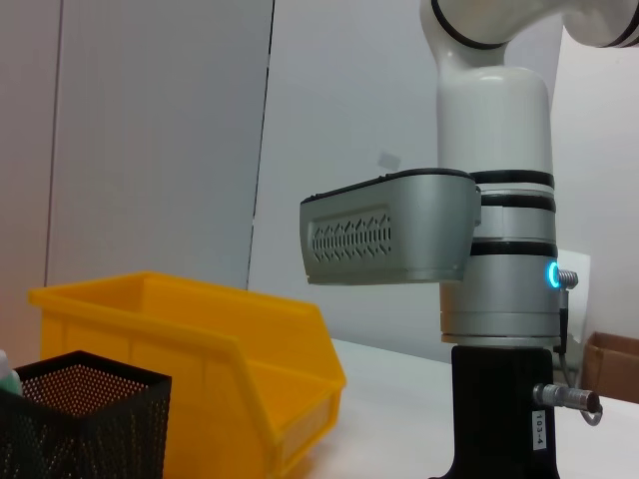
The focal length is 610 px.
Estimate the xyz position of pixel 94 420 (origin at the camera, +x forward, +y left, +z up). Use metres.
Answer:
(0.291, 0.103, -0.085)

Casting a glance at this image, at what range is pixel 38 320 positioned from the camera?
55.6cm

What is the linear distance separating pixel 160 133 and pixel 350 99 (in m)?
0.306

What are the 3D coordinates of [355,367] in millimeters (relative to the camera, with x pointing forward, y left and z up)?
(747, -53, -154)

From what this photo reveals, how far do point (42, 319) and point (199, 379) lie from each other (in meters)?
0.141

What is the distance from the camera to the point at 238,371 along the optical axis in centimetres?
39.7

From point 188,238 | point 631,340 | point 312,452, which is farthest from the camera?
point 631,340

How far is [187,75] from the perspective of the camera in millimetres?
719

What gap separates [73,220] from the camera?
57.9cm

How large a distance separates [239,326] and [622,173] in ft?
8.869

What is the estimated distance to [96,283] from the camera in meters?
0.520

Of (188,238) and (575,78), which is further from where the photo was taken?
(575,78)

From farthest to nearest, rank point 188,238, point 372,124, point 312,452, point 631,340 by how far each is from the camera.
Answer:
point 631,340, point 372,124, point 188,238, point 312,452

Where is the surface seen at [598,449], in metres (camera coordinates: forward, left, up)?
(0.584, -0.272, -0.198)

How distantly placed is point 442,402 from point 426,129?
37.8 centimetres

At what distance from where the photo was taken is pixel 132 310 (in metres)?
0.562

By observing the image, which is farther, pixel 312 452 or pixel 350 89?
pixel 350 89

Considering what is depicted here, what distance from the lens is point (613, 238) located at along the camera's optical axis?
2.804 metres

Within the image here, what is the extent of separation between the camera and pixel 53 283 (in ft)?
1.860

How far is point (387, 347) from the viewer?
0.878m

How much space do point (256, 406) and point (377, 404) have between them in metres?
0.271

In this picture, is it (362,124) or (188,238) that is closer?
(188,238)

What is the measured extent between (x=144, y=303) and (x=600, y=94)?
2.732m
